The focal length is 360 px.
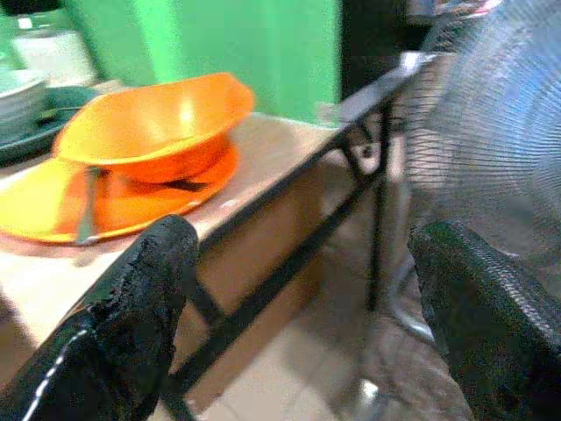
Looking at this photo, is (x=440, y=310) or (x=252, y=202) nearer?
(x=440, y=310)

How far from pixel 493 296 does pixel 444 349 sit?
0.023 metres

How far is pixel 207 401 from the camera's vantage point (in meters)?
0.806

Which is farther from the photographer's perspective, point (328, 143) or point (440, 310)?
point (328, 143)

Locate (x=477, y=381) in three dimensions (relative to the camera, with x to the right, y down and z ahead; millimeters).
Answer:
(39, 34, 70)

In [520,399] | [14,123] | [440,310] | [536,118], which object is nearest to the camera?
[520,399]

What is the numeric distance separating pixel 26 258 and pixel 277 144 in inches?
10.14

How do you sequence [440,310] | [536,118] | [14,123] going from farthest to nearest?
[14,123] > [536,118] > [440,310]

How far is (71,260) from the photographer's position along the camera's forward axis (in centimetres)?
27.7

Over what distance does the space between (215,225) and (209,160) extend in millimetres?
63

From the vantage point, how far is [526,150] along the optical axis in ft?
1.035

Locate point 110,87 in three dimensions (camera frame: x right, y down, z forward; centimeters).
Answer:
(-32.8, -22.9, 68.0)

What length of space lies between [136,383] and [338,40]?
1.250 ft

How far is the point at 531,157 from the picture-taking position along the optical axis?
315mm

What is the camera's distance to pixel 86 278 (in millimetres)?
259

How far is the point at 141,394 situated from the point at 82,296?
22 millimetres

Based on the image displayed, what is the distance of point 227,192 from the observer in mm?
335

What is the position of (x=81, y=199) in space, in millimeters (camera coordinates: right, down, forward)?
(-193, -7, 344)

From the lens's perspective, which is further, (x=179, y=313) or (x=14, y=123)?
(x=14, y=123)

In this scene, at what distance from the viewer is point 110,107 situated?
1.242ft

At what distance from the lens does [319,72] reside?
1.342ft

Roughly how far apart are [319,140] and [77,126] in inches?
9.57

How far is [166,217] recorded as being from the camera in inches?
3.68
